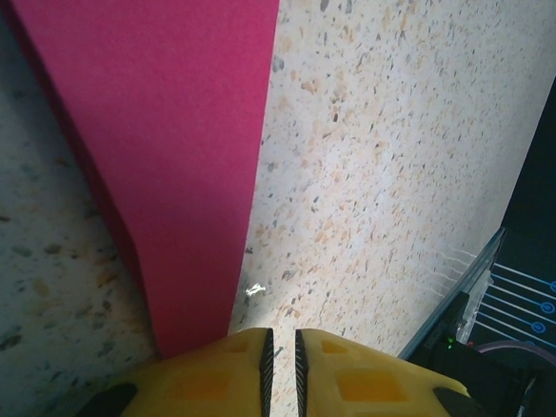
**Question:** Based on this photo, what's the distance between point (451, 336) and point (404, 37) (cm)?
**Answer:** 29.7 cm.

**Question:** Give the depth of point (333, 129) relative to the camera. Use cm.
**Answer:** 9.7 cm.

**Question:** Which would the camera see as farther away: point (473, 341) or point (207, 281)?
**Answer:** Point (473, 341).

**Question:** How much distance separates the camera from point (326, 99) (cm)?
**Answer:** 9.0 cm.

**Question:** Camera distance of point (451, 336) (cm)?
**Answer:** 32.7 cm.

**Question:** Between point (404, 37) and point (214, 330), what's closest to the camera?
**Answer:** Point (214, 330).

